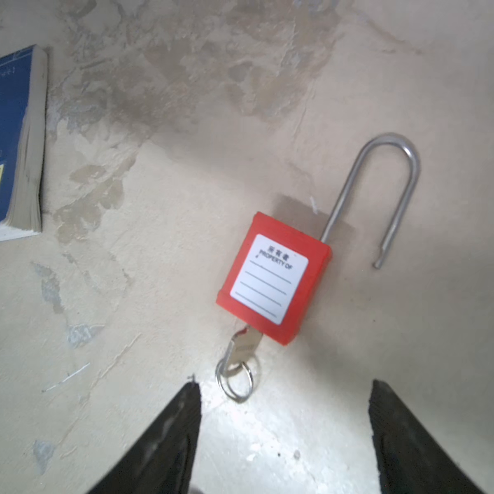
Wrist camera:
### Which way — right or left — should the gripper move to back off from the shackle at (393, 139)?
left

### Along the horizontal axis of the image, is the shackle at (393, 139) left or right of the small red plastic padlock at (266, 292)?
right

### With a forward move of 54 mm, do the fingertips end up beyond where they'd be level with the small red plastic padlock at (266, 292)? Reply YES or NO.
YES

